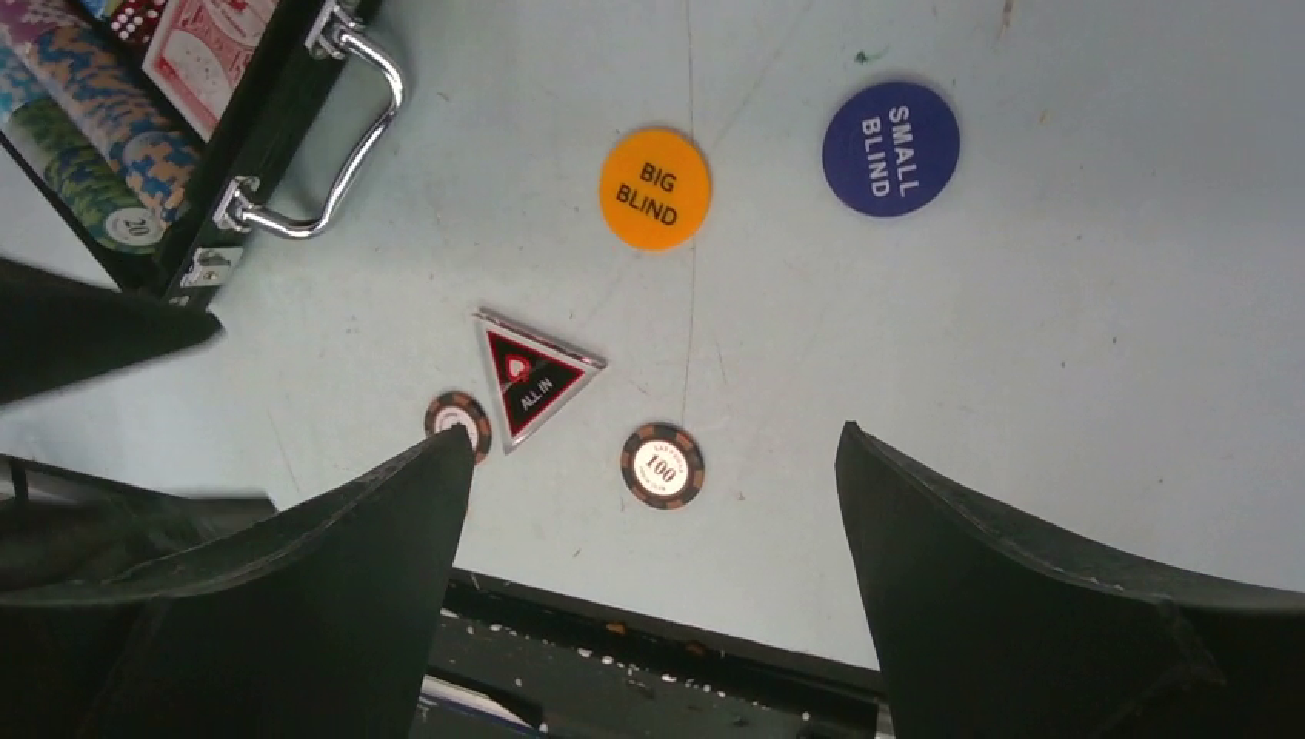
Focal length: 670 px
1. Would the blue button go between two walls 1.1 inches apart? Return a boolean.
False
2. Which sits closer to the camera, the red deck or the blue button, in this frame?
The blue button
